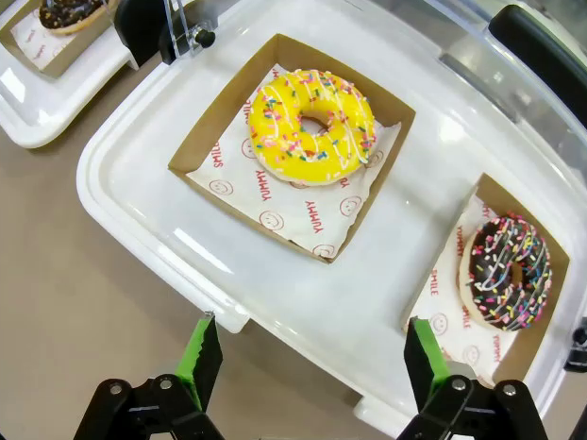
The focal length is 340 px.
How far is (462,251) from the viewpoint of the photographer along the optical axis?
0.258 m

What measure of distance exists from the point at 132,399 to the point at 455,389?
9.6 cm

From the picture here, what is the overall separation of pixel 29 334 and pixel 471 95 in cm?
46.3

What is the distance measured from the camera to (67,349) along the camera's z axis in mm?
221

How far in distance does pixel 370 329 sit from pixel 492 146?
0.208 meters

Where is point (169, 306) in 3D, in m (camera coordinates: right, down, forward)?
(-0.093, 0.064, 0.238)

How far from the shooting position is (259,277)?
240mm

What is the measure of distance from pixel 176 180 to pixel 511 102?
316 millimetres

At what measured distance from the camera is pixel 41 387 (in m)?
0.210

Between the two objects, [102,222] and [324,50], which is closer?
[102,222]

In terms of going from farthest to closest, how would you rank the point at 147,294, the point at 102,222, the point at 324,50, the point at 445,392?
1. the point at 324,50
2. the point at 147,294
3. the point at 102,222
4. the point at 445,392

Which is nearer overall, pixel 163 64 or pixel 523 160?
pixel 163 64

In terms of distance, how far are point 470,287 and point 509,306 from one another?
0.116 feet

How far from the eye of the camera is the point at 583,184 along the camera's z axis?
280 mm

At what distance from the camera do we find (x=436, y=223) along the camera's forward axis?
264mm

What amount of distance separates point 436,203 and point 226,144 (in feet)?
0.578

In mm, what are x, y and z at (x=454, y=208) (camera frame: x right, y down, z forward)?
(136, -11, 268)

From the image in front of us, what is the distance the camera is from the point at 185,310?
239 millimetres

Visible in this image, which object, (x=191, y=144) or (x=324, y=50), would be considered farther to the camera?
(x=324, y=50)

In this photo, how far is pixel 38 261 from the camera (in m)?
0.231

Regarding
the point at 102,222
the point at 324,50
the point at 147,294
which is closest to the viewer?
the point at 102,222

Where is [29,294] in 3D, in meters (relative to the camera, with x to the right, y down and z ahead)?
(-0.225, 0.061, 0.224)

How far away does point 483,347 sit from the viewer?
248mm
